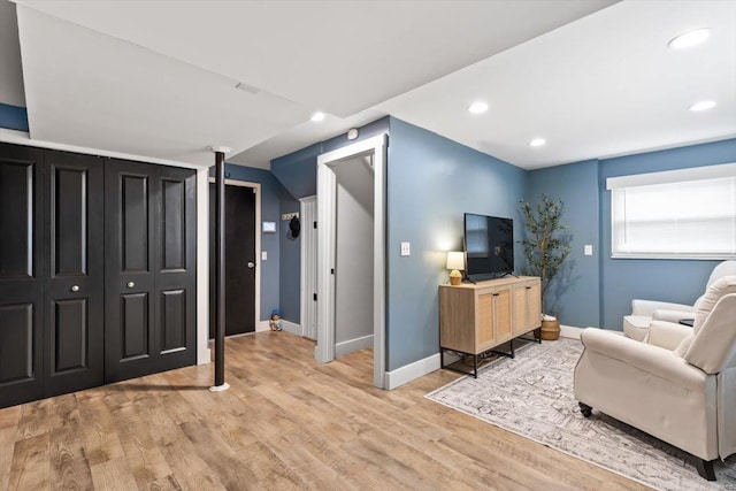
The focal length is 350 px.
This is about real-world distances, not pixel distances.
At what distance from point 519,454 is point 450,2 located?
2.30 metres

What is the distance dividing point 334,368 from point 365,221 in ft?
5.62

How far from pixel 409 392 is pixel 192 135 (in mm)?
2664

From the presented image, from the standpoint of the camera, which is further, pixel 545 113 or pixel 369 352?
pixel 369 352

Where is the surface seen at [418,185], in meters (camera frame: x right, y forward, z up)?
(0.48, 3.36, 0.58)

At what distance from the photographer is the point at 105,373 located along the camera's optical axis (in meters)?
3.06

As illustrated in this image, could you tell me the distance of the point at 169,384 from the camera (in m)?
3.09

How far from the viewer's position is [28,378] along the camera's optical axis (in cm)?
273

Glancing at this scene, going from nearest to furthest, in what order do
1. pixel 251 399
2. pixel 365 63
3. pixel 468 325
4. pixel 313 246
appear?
pixel 365 63 → pixel 251 399 → pixel 468 325 → pixel 313 246

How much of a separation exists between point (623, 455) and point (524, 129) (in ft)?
9.12

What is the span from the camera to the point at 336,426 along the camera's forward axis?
2377 millimetres

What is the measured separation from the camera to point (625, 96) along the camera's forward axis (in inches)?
107

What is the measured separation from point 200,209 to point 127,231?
0.69m

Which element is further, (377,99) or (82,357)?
(82,357)

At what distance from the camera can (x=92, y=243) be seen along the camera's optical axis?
9.93ft

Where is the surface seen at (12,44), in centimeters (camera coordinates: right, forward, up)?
(-212, 208, 120)

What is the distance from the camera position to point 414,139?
3320 millimetres

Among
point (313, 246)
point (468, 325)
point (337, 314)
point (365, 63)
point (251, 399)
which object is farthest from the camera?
point (313, 246)

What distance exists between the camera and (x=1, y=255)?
2639mm

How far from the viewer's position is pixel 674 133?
3.61 meters

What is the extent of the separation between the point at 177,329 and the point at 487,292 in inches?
122

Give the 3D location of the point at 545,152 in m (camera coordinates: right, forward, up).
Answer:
(2.18, 4.29, 1.15)

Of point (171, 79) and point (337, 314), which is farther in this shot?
point (337, 314)
